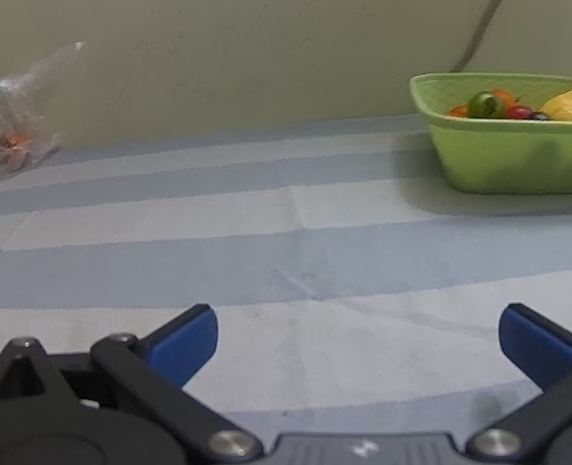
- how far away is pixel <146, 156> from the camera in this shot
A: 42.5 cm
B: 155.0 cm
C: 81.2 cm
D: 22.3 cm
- A
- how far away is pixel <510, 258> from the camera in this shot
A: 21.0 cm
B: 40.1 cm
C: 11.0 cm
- A
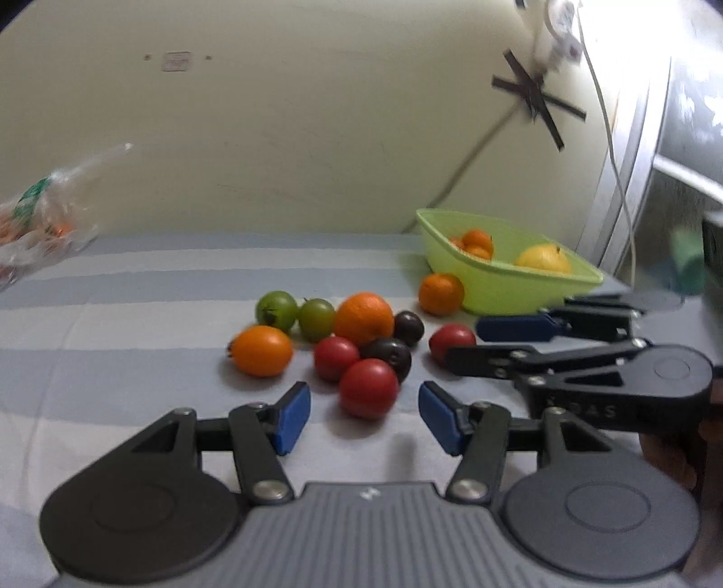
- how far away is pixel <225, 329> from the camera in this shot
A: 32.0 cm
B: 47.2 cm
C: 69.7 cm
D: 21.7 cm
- D
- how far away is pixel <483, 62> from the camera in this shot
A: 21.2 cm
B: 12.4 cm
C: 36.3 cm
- C
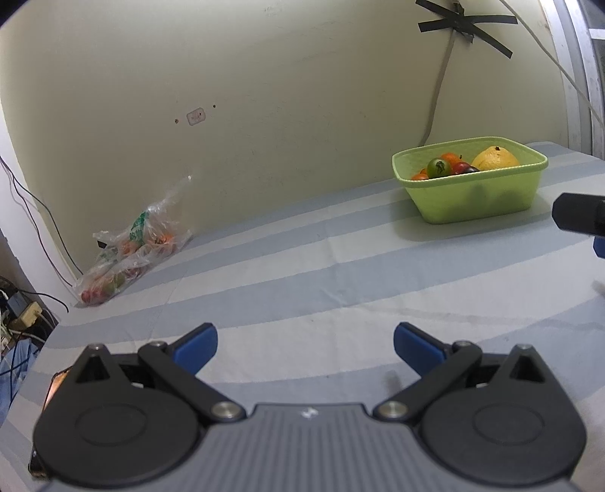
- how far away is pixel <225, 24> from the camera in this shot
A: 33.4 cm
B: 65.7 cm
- A
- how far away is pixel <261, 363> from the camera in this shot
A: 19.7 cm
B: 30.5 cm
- A
